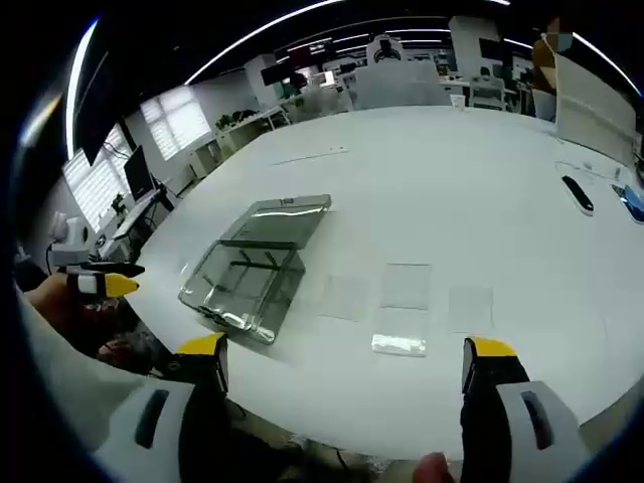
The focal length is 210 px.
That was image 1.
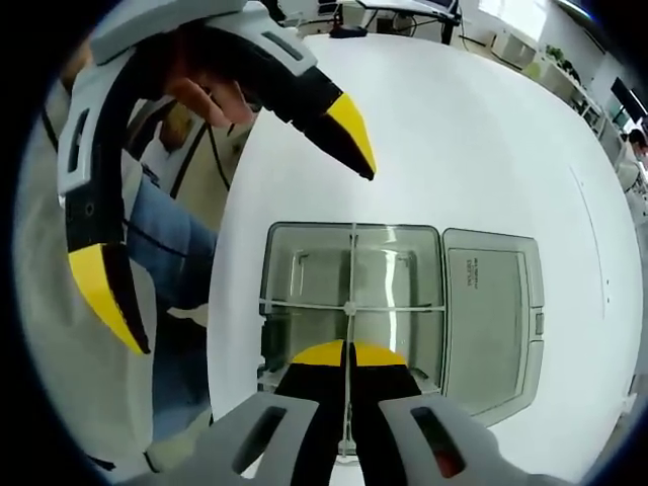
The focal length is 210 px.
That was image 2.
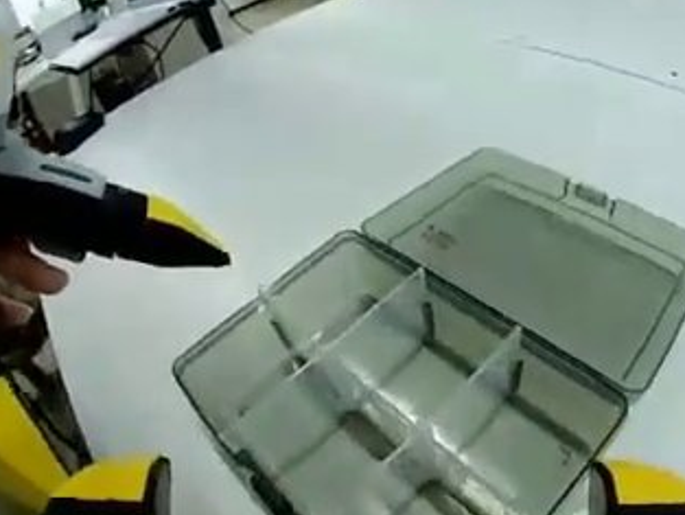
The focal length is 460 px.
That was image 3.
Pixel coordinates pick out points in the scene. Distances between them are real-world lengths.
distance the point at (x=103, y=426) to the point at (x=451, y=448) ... 20 cm
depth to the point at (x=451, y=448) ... 19 cm
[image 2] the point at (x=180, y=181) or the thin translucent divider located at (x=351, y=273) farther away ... the point at (x=180, y=181)
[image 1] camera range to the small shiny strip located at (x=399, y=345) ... 18 cm
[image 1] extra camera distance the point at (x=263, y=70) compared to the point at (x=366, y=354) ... 267 cm
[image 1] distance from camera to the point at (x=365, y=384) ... 16 cm
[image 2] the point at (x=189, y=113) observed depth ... 119 cm
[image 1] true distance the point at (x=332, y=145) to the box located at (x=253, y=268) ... 47 cm
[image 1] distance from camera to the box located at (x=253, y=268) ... 30 cm
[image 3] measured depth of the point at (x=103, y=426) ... 24 cm
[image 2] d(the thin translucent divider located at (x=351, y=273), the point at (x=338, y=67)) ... 37 cm
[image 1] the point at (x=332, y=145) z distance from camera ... 61 cm
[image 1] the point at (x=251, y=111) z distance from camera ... 412 cm
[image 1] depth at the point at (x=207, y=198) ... 61 cm
